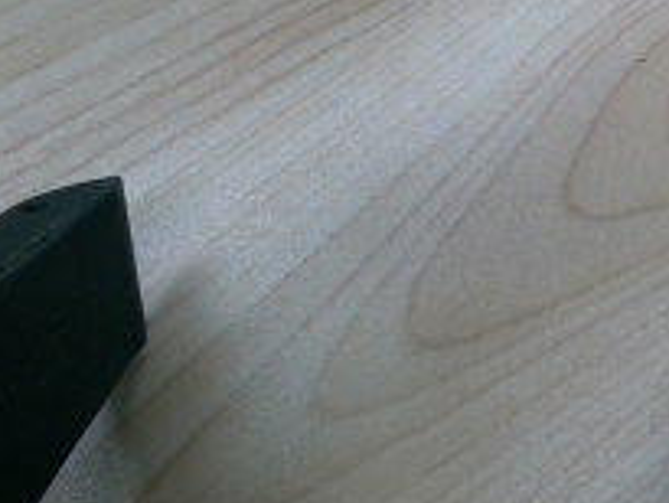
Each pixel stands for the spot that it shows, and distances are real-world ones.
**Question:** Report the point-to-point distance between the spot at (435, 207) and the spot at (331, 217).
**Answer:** roughly 1.8 centimeters

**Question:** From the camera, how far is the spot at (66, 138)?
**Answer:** roughly 13.1 centimeters

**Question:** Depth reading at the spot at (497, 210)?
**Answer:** roughly 11.9 centimeters

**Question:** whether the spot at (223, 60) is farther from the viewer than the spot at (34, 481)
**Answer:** yes

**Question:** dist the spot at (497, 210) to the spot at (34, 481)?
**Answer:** roughly 7.8 centimeters

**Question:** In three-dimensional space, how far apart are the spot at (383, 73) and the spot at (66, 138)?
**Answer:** roughly 5.8 centimeters

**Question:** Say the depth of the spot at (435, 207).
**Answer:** roughly 12.1 centimeters

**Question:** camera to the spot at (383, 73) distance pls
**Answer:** roughly 13.1 centimeters

